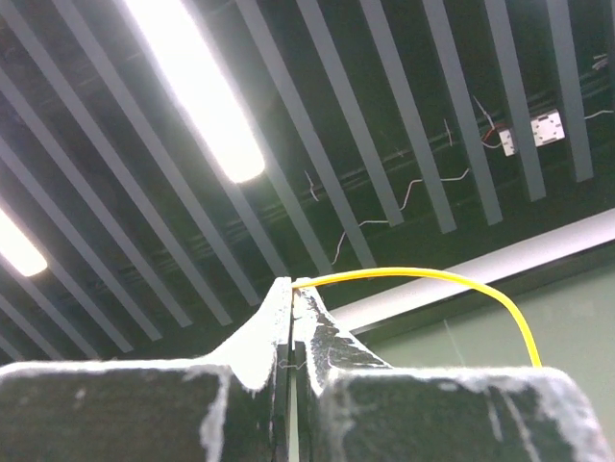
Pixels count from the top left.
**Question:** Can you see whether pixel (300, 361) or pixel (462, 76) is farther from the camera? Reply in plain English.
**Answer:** Pixel (462, 76) is further away.

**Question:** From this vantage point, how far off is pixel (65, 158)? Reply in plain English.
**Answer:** It's 1.27 metres away.

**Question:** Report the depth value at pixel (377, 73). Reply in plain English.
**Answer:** It's about 1.21 metres away.

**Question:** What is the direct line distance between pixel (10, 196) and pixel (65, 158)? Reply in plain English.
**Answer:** ~0.29 metres

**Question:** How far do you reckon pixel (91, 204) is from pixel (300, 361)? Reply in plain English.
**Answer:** My estimate is 1.44 metres.

